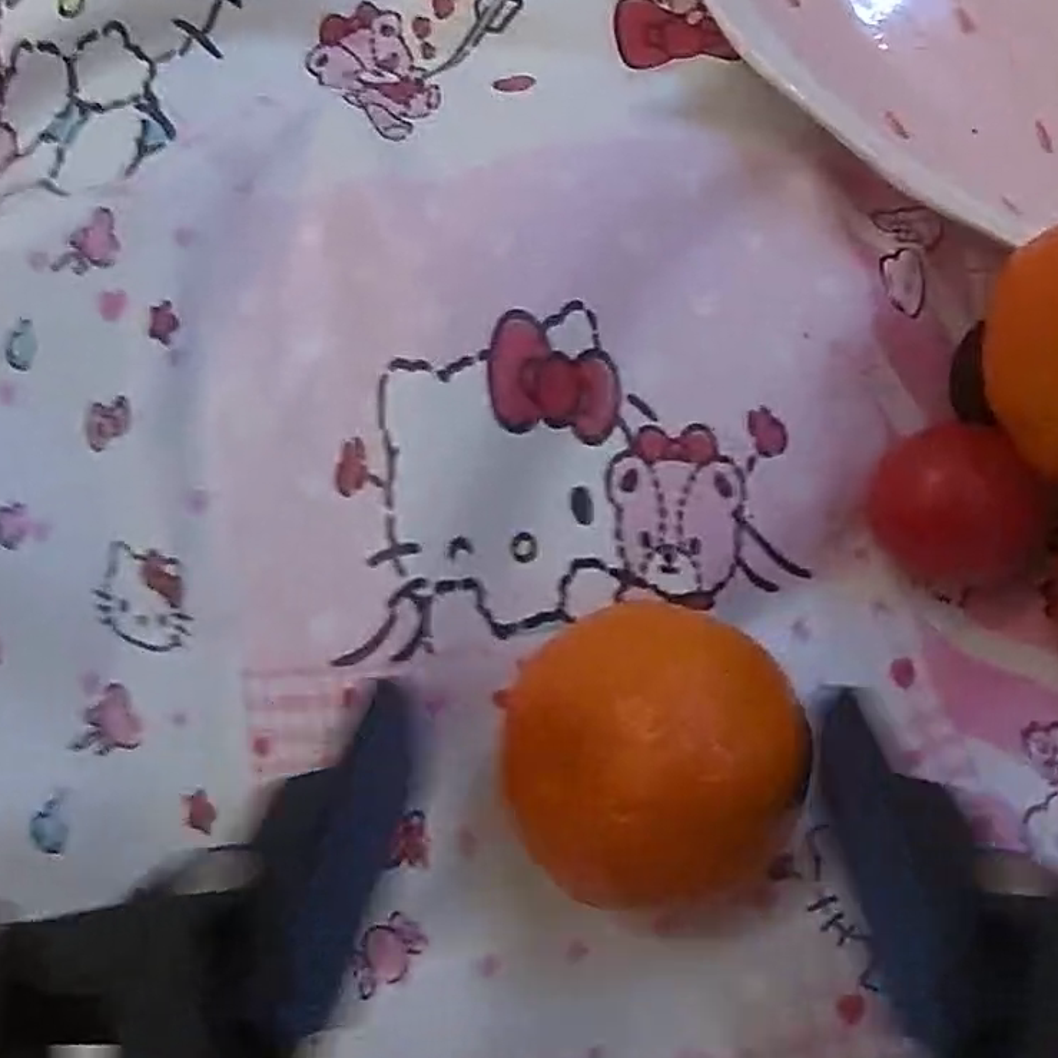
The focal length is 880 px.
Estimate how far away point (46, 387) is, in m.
0.127
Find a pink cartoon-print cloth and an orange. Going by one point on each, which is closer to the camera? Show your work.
Pink cartoon-print cloth: pixel (228, 246), depth ~ 14.0 cm
Orange: pixel (657, 745), depth ~ 10.1 cm
Compare the depths: 10.1 < 14.0
Answer: orange
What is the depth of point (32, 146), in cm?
15.4
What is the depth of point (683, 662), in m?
0.107
